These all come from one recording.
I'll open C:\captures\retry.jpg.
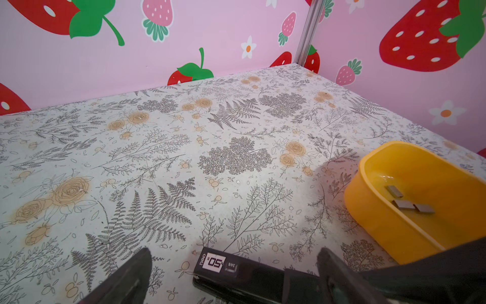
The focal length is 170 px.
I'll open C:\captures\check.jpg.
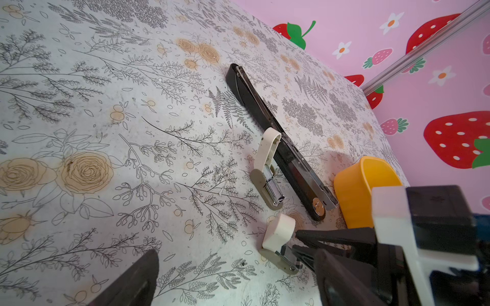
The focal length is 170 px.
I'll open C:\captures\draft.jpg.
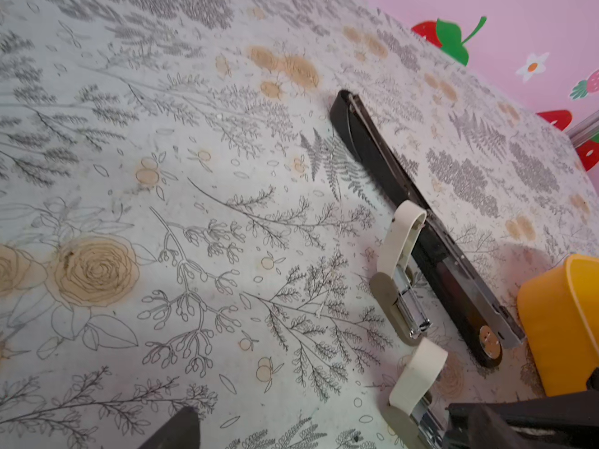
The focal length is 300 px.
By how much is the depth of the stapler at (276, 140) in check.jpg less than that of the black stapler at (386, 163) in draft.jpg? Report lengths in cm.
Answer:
8.0
